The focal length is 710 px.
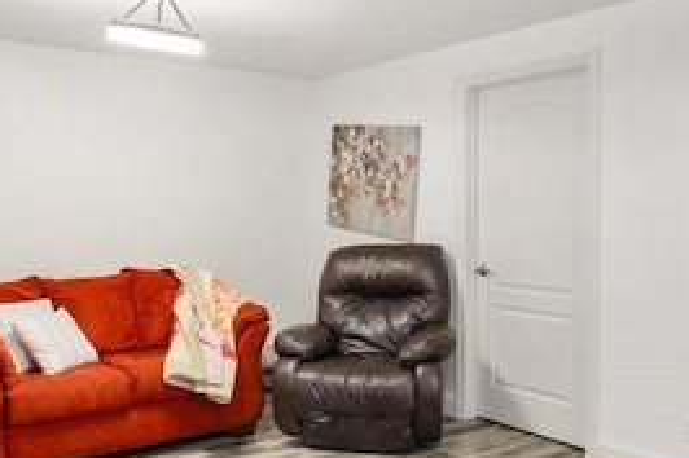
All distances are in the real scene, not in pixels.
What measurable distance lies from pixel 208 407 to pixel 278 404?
387mm

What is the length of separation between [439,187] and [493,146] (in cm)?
48

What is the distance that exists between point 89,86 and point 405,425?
2971mm

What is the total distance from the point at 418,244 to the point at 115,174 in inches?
81.8

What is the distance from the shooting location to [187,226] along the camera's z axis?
520 centimetres

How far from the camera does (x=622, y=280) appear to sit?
11.5ft

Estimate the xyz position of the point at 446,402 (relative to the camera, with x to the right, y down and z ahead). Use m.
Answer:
(0.69, 1.13, 4.63)

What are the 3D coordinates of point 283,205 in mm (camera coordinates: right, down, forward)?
(-449, -189, 5644)

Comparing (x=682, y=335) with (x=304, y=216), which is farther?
(x=304, y=216)

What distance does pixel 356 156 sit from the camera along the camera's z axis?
524 centimetres

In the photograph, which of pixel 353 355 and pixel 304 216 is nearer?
pixel 353 355

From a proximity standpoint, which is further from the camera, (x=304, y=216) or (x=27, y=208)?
(x=304, y=216)

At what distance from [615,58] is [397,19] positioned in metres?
1.18

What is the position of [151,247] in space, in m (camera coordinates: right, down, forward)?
(-1.31, 0.12, 5.06)

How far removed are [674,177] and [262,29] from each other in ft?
7.90

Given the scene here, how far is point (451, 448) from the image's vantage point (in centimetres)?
395

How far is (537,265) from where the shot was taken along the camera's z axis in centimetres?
409

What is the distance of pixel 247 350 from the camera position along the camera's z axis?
4169 millimetres

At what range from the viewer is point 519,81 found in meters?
4.14

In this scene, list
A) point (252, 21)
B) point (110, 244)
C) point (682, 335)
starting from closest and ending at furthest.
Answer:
point (682, 335) → point (252, 21) → point (110, 244)

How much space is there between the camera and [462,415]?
4508mm

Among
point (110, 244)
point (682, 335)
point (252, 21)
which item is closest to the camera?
point (682, 335)

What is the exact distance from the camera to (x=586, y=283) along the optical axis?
12.0ft
